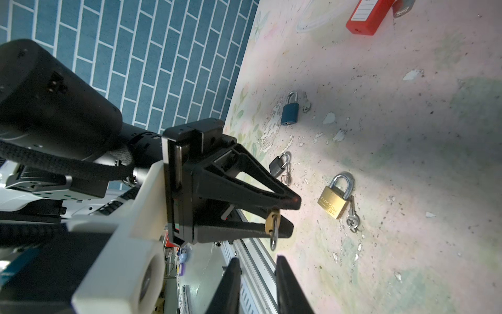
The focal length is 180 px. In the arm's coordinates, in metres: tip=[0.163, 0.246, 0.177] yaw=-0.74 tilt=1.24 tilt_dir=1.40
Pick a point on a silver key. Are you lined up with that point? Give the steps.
Silver key: pixel (353, 218)
Where the gripper would land if lowered straight down: (394, 259)
Gap right in the image ≈ -0.031 m
Gap up in the image ≈ 0.041 m
Image right, in the arm's axes = (cos(yaw), sin(yaw)) = (cos(-0.74), sin(-0.74)) = (0.738, -0.674)
Image up, in the arm's axes = (-sin(yaw), cos(yaw)) = (0.674, 0.738)
Move = gap right * image right + gap up * image up = -0.031 * (0.738, -0.674) + 0.041 * (0.674, 0.738) = (0.005, 0.051) m
Goal = tip + move = (0.163, 0.246) + (0.005, 0.051) = (0.168, 0.297) m
Distance to move = sqrt(0.005^2 + 0.051^2) = 0.051 m
Lined up (within 0.02 m)? 0.051 >= 0.02, so no
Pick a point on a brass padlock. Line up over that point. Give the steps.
Brass padlock: pixel (333, 200)
Where the gripper would land if lowered straight down: (394, 259)
Gap right in the image ≈ -0.045 m
Gap up in the image ≈ 0.064 m
Image right, in the arm's axes = (cos(yaw), sin(yaw)) = (cos(-0.74), sin(-0.74)) = (0.738, -0.674)
Image up, in the arm's axes = (-sin(yaw), cos(yaw)) = (0.674, 0.738)
Move = gap right * image right + gap up * image up = -0.045 * (0.738, -0.674) + 0.064 * (0.674, 0.738) = (0.010, 0.078) m
Goal = tip + move = (0.163, 0.246) + (0.010, 0.078) = (0.173, 0.324) m
Distance to move = sqrt(0.010^2 + 0.078^2) = 0.079 m
Lined up already (within 0.02 m)? 0.079 >= 0.02, so no
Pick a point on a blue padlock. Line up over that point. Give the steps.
Blue padlock: pixel (290, 110)
Where the gripper would land if lowered straight down: (394, 259)
Gap right in the image ≈ -0.093 m
Gap up in the image ≈ 0.237 m
Image right, in the arm's axes = (cos(yaw), sin(yaw)) = (cos(-0.74), sin(-0.74)) = (0.738, -0.674)
Image up, in the arm's axes = (-sin(yaw), cos(yaw)) = (0.674, 0.738)
Move = gap right * image right + gap up * image up = -0.093 * (0.738, -0.674) + 0.237 * (0.674, 0.738) = (0.091, 0.238) m
Goal = tip + move = (0.163, 0.246) + (0.091, 0.238) = (0.254, 0.484) m
Distance to move = sqrt(0.091^2 + 0.238^2) = 0.255 m
Lined up already (within 0.02 m)? 0.255 >= 0.02, so no
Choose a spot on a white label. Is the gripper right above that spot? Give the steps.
White label: pixel (363, 11)
Where the gripper would land if lowered straight down: (394, 259)
Gap right in the image ≈ 0.061 m (measured in the arm's xy plane; from this camera angle, the point appears left of the landing spot)
Gap up in the image ≈ 0.275 m
Image right, in the arm's axes = (cos(yaw), sin(yaw)) = (cos(-0.74), sin(-0.74)) = (0.738, -0.674)
Image up, in the arm's axes = (-sin(yaw), cos(yaw)) = (0.674, 0.738)
Move = gap right * image right + gap up * image up = 0.061 * (0.738, -0.674) + 0.275 * (0.674, 0.738) = (0.230, 0.162) m
Goal = tip + move = (0.163, 0.246) + (0.230, 0.162) = (0.393, 0.408) m
Distance to move = sqrt(0.230^2 + 0.162^2) = 0.281 m
Lined up (within 0.02 m)? 0.281 >= 0.02, so no
